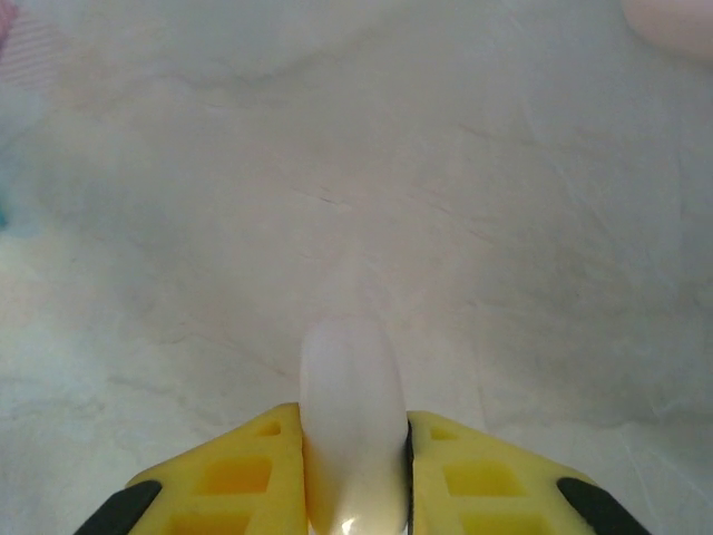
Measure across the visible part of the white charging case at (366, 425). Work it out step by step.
Physical span ≈ 1.9 cm
Endpoints: (302, 425), (407, 425)
Span in the image = 407 - 302 = 105 px
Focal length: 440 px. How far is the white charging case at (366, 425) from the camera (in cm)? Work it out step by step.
Distance = focal length × physical span / span in the image = 440 × 1.9 / 105 = 8.0 cm
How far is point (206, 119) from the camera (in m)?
0.258
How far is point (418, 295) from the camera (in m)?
0.168
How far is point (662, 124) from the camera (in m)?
0.133
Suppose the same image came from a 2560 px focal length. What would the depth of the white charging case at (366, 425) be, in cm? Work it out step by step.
Distance = focal length × physical span / span in the image = 2560 × 1.9 / 105 = 46.3 cm
